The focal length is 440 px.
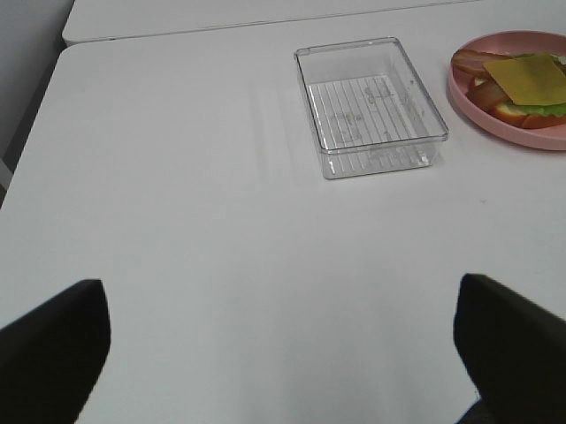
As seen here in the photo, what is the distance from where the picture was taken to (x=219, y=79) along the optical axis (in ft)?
1.969

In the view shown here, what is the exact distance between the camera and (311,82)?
1.922ft

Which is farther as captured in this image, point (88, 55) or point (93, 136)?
point (88, 55)

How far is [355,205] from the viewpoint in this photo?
1.476 ft

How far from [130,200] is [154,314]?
5.49 inches

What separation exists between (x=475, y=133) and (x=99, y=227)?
42.7cm

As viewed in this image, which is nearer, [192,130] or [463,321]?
[463,321]

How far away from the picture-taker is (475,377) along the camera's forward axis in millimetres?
112

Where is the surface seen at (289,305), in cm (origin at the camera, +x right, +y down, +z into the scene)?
(0.7, 9.8, 38.1)

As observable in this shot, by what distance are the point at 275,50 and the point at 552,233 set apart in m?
0.425

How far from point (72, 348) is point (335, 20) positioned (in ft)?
2.199

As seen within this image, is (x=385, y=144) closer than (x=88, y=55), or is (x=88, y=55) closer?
(x=385, y=144)

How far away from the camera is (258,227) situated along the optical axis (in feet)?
1.435

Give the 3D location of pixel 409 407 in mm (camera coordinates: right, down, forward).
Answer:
(94, 159, 325)

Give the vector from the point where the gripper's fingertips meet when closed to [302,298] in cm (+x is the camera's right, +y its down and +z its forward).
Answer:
(1.9, 6.1, 26.4)

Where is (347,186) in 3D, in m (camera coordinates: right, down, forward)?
(0.070, -0.006, 0.466)

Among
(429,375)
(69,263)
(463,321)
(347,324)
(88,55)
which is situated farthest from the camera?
(88,55)

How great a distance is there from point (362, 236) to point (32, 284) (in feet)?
1.024

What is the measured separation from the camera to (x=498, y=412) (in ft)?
0.335

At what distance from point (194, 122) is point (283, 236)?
20.8cm

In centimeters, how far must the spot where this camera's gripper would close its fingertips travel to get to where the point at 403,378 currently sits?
26.2

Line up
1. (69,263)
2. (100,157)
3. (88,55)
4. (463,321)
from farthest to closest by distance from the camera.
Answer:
(88,55), (100,157), (69,263), (463,321)

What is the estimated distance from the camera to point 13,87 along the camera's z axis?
0.627m

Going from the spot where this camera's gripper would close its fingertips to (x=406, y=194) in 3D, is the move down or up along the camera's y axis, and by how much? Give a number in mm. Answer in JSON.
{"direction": "up", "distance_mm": 30}

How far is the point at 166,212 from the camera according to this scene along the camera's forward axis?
455 millimetres

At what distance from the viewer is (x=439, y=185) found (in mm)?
462

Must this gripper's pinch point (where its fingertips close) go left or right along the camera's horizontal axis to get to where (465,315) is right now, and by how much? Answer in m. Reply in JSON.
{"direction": "right", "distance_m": 0.049}
